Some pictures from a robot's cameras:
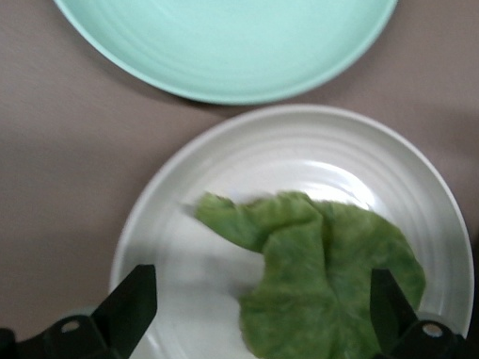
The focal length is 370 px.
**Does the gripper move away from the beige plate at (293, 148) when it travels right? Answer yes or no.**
no

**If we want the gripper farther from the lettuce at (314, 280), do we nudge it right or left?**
left

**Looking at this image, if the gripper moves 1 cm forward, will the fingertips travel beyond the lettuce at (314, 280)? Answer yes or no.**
no

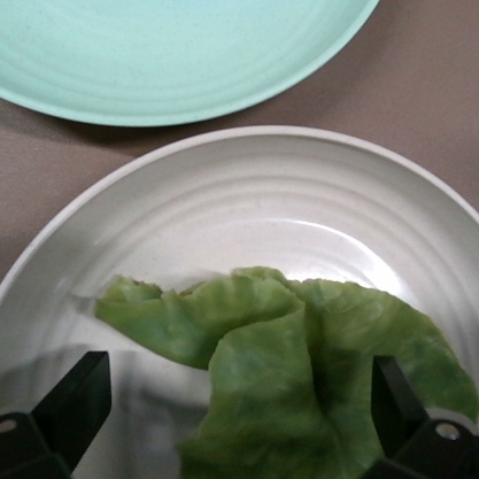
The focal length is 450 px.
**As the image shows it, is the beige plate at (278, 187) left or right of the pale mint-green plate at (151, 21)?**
right

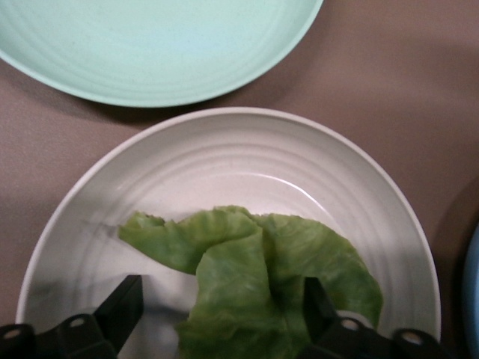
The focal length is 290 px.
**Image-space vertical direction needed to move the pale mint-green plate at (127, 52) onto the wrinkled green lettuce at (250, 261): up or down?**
down

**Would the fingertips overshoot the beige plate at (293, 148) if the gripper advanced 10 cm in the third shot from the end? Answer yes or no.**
yes

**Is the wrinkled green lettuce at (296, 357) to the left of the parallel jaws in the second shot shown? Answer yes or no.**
no

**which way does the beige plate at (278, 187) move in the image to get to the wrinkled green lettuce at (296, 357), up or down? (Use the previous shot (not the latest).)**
down

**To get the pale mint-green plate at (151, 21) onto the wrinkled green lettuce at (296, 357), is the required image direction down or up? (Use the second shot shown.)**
down

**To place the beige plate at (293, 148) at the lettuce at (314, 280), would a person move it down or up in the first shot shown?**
down

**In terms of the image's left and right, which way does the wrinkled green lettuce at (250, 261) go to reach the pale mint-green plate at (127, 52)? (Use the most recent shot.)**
left

